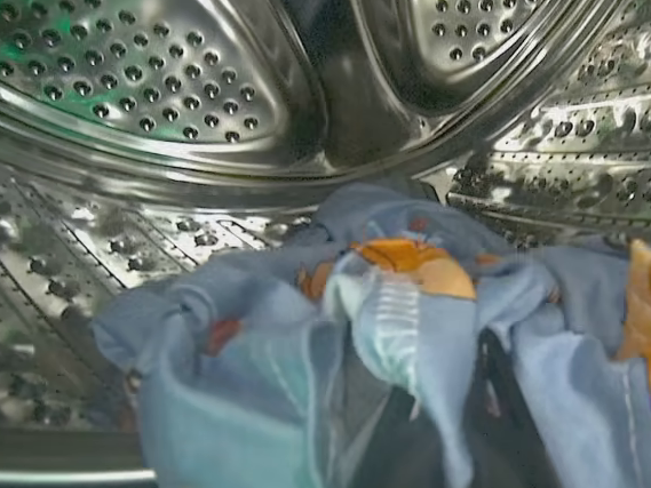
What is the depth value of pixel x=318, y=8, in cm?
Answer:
37.1 cm
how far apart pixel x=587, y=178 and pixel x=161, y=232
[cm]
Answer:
27.6 cm
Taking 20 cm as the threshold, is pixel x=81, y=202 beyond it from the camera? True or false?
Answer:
true
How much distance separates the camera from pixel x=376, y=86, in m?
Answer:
0.405 m
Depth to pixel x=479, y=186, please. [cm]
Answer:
39.1 cm
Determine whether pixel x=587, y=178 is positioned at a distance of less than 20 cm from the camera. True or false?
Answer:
false
